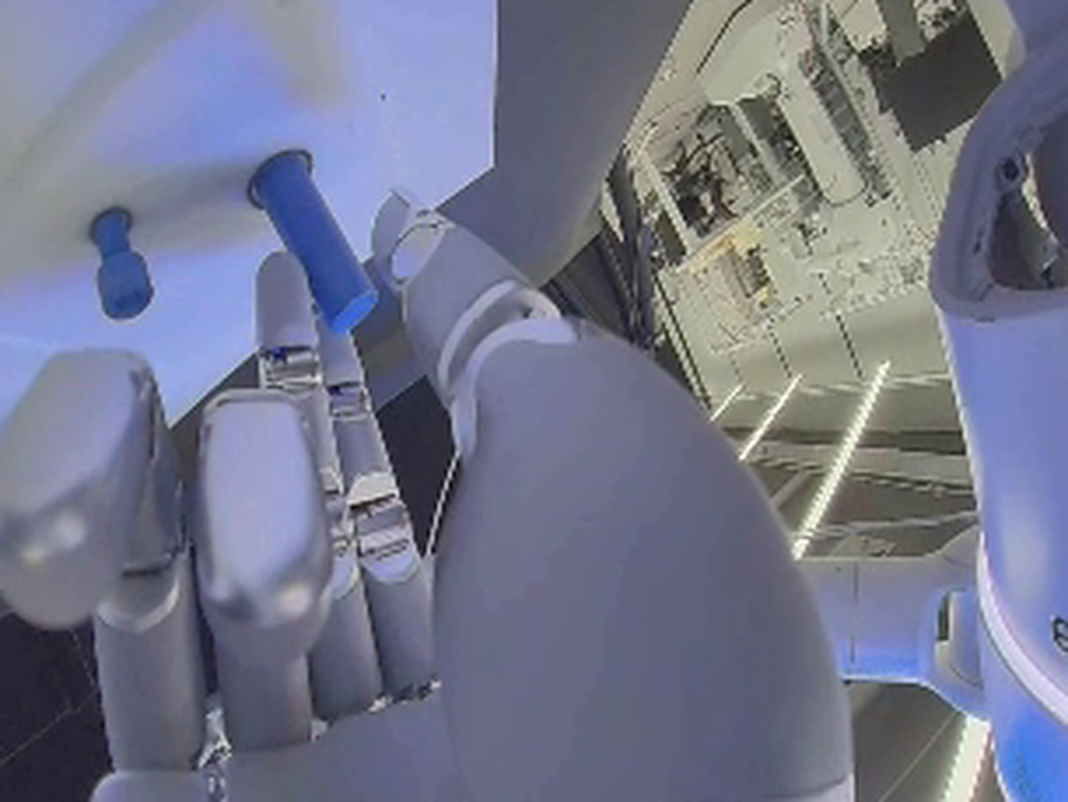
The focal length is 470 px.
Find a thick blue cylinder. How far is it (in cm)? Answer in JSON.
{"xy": [281, 187], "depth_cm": 11.9}
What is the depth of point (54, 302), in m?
0.102
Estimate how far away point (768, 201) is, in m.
2.644
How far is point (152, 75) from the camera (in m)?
0.076
